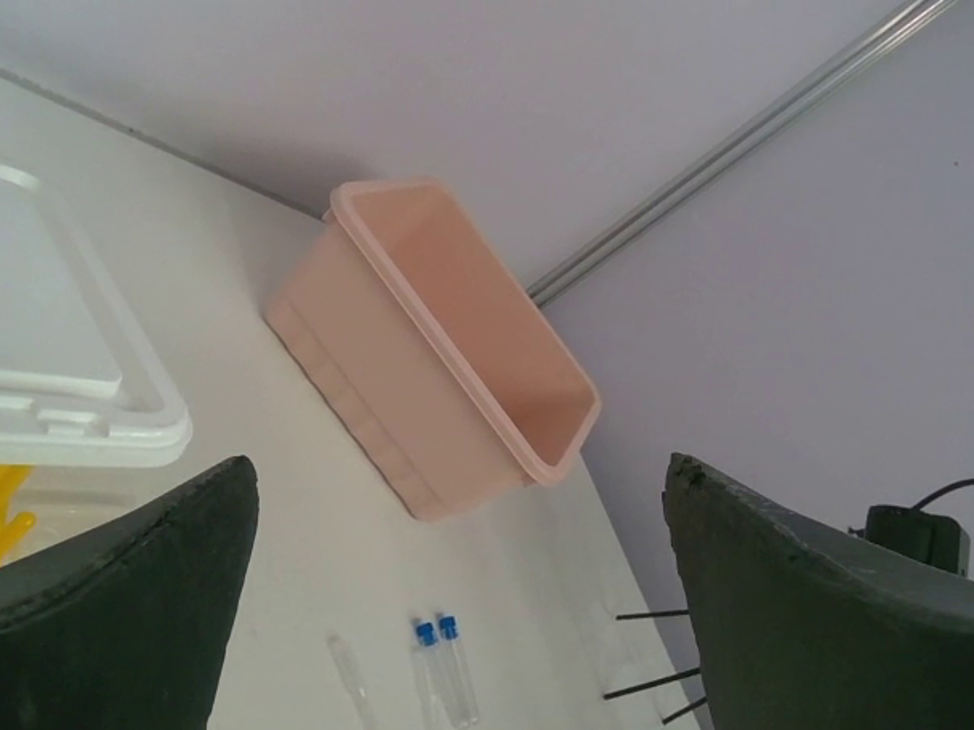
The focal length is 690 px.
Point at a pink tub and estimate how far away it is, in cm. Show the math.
Location: (414, 328)
Edges: (328, 216), (529, 484)
Apparent size = sqrt((529 - 328)^2 + (484 - 216)^2) = 335 px
True size: about 26.1 cm
Distance from the camera = focal length * true size / apparent size = 690 * 26.1 / 335 = 53.8 cm
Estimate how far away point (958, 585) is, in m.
0.08
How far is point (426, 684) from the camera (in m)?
0.52
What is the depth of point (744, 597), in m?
0.11
